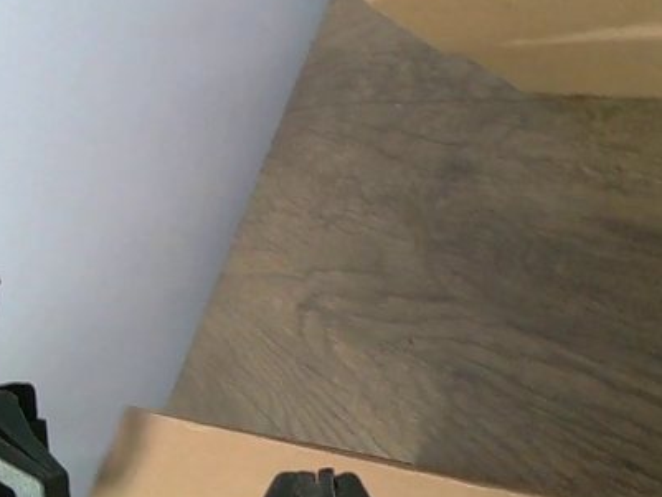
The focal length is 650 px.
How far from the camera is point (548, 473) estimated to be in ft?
1.014

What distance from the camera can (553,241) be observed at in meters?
0.356

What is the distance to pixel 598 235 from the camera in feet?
1.095

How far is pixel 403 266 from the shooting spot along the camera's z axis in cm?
46.0

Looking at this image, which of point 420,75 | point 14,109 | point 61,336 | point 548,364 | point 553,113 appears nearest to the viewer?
point 548,364

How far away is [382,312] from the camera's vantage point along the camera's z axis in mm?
462

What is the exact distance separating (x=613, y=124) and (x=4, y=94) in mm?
591

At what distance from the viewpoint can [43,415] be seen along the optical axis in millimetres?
737

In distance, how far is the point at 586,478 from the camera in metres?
0.293

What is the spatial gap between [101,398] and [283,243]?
1.080ft

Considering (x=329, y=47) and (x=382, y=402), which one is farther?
(x=329, y=47)

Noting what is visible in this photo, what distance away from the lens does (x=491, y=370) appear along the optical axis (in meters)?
0.361

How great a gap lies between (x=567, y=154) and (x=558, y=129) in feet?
0.064

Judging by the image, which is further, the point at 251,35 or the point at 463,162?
the point at 251,35

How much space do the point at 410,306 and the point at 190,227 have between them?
0.415 meters

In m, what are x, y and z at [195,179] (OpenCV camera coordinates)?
(-0.163, -0.083, 0.774)

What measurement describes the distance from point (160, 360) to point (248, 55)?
15.30 inches

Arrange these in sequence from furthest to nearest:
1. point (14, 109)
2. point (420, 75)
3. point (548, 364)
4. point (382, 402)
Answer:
point (14, 109) → point (420, 75) → point (382, 402) → point (548, 364)

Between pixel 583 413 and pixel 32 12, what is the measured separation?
0.646 metres

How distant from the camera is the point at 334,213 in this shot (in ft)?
1.863

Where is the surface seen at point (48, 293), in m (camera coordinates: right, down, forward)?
(-0.322, 0.051, 0.718)

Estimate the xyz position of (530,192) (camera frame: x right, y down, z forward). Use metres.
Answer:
(0.117, -0.033, 0.383)

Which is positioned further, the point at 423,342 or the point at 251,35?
the point at 251,35
